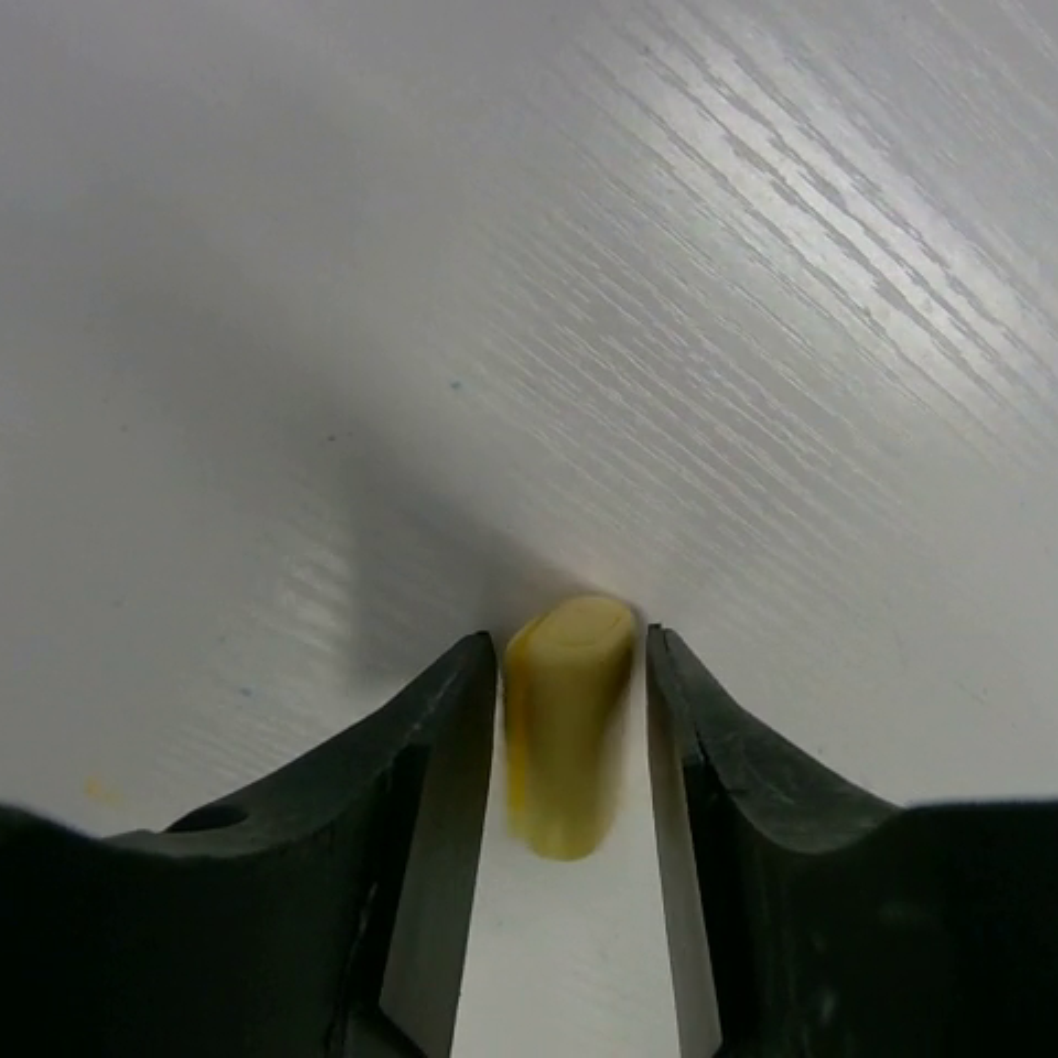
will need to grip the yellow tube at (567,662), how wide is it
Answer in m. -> The span of the yellow tube at (567,662) from edge to edge is 0.018 m.
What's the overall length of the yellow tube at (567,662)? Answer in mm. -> In real life, the yellow tube at (567,662) is about 43 mm long.
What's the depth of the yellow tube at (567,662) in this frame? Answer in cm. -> The distance between the lens and the yellow tube at (567,662) is 13.2 cm.
